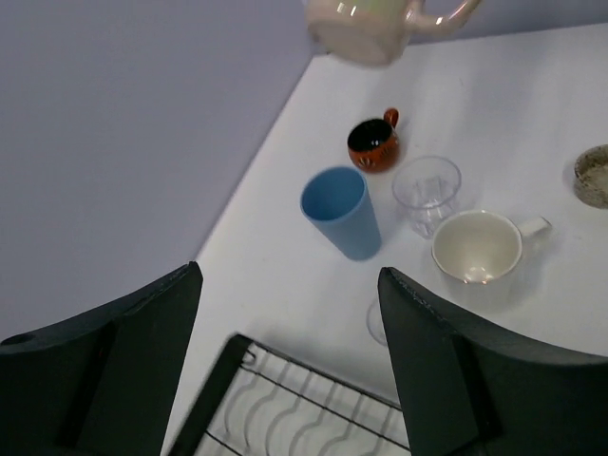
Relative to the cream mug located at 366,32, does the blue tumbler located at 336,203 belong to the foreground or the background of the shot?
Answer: the background
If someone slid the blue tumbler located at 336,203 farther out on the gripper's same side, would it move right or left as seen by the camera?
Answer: right
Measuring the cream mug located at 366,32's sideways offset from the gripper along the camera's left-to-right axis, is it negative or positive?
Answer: positive
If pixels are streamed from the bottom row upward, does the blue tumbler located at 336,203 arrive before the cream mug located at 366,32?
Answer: yes
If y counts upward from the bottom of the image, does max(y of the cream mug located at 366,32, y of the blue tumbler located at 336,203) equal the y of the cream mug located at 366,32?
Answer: yes
